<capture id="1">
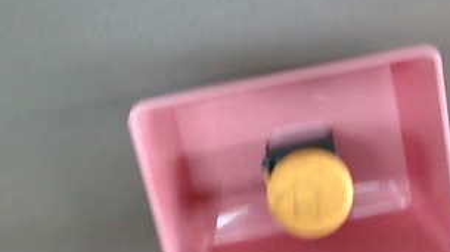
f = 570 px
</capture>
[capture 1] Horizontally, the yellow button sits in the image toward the right.
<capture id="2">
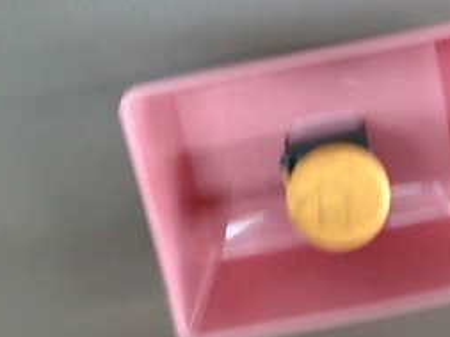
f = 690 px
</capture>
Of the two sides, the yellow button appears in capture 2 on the right.
